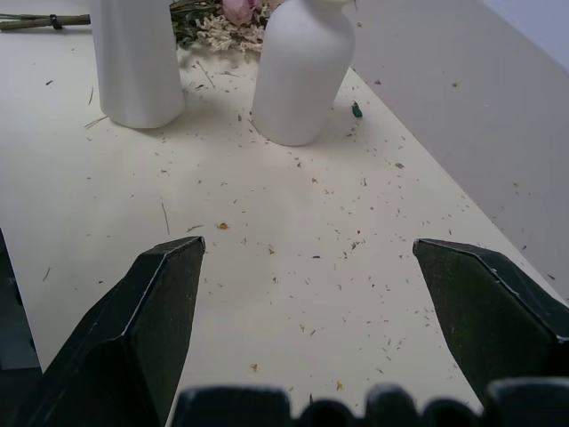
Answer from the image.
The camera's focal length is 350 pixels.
the depth at the tiny green fragment at pixel (356, 110)? Measure in centimetres. Number only.
40.9
What's the range from the camera to point (332, 137)? Measure in centimetres. Number only.
38.1
Which one's nearer, point (295, 165) or point (396, 345)?
point (396, 345)
Work out which of point (90, 134) and point (425, 152) is closer to the camera.
point (90, 134)
How far is the tiny green fragment at pixel (356, 110) away from point (301, 233)? Measure in centimetres. Number only.
18.4
What's the z-distance of point (400, 149) from the camera? Measure in centimetres. Number only.
39.7
